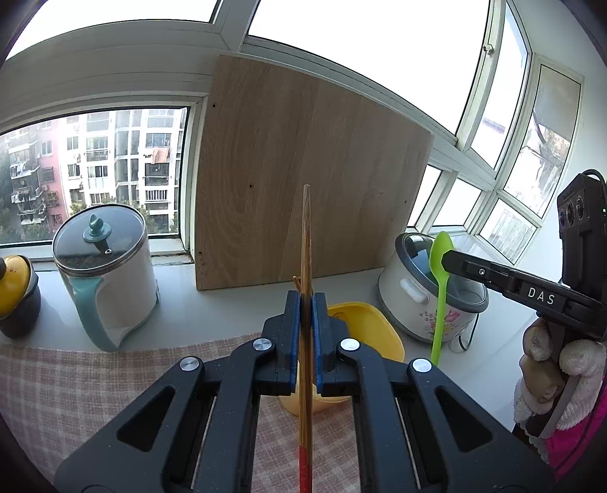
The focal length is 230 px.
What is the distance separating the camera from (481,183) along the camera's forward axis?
3.288 ft

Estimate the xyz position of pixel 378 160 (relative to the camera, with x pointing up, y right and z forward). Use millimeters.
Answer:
(170, 158, 463)

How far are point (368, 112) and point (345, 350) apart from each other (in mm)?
446

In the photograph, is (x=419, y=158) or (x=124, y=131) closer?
(x=124, y=131)

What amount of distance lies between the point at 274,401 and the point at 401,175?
1.771ft

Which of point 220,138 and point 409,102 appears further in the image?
point 409,102

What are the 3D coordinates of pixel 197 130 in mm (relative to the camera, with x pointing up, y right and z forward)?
(182, -179, 330)

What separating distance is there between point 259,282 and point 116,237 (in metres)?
0.294

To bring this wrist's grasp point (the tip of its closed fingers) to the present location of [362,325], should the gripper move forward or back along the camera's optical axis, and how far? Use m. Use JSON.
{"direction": "forward", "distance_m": 0.181}

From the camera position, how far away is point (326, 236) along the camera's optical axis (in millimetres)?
496

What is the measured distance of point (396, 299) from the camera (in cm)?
44.7

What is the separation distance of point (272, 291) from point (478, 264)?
393mm

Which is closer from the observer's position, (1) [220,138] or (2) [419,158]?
(1) [220,138]

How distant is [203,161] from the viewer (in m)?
0.311

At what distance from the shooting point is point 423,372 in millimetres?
61

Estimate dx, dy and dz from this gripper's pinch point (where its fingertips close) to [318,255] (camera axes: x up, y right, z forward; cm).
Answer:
(-0.1, 3.1, 38.3)

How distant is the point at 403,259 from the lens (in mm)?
434

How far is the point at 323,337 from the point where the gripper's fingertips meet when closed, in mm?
48

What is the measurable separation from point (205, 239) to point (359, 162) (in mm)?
326

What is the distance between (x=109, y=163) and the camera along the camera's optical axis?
0.313 meters

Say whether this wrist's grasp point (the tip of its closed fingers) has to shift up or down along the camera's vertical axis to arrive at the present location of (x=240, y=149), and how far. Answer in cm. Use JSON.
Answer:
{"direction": "up", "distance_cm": 17.3}

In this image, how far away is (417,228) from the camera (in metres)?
0.942

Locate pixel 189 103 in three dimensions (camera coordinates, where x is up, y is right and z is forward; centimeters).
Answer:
(22.7, -19.2, 30.7)

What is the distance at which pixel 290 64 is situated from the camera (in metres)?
0.343

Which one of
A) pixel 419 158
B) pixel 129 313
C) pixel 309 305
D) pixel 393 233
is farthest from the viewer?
pixel 393 233

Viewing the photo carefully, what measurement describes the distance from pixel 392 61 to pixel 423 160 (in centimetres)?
28.7

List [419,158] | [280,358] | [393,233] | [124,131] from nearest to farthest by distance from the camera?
[280,358] → [124,131] → [419,158] → [393,233]
